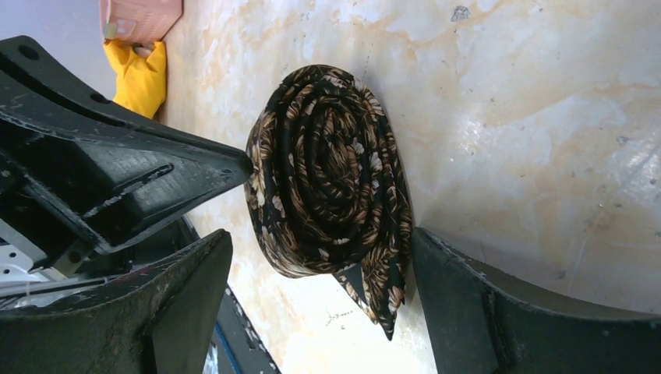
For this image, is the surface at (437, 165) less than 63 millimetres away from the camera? no
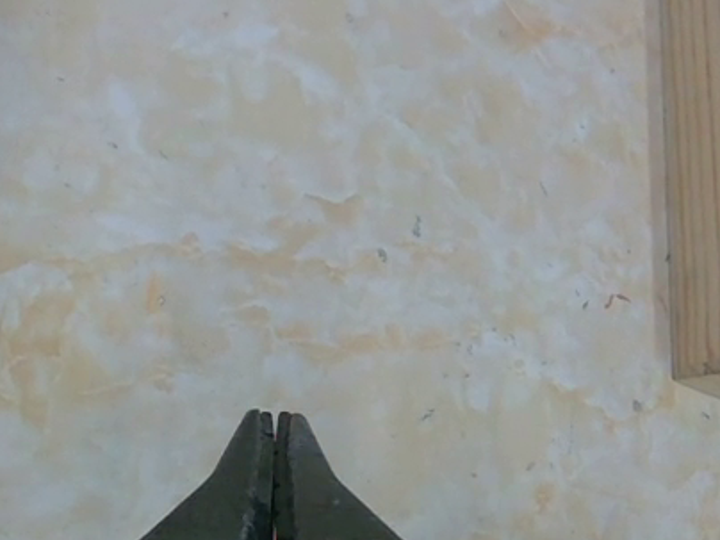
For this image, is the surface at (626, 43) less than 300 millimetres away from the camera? no
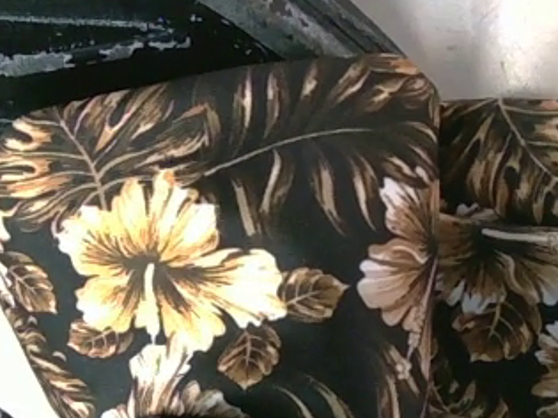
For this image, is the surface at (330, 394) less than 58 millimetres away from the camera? no
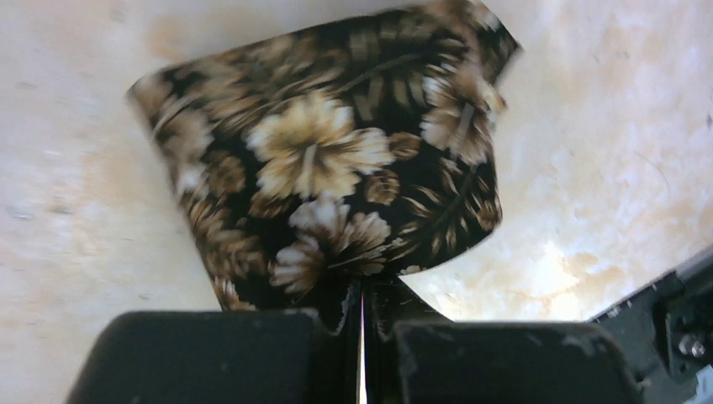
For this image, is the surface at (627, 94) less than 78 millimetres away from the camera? no
